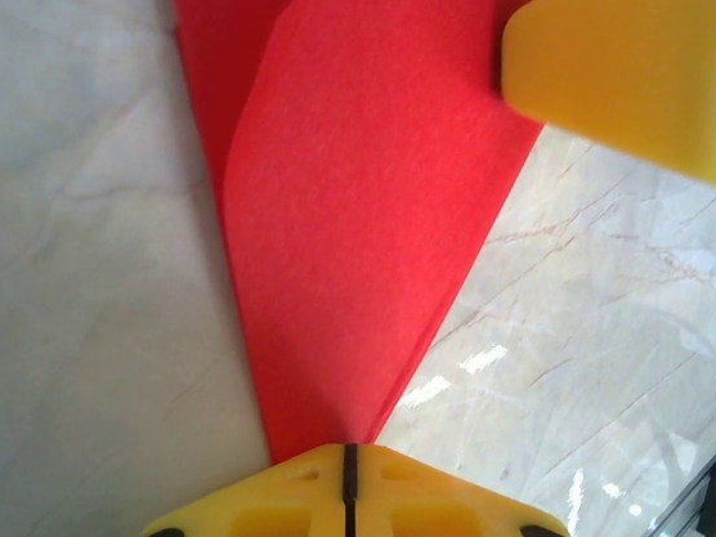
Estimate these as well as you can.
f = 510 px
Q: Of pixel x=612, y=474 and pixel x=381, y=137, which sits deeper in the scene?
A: Pixel x=612, y=474 sits farther back.
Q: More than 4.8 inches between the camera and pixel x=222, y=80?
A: No
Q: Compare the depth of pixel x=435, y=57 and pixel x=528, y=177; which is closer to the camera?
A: Pixel x=435, y=57 sits closer.
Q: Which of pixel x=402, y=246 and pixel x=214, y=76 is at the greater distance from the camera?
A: The more distant is pixel x=402, y=246.
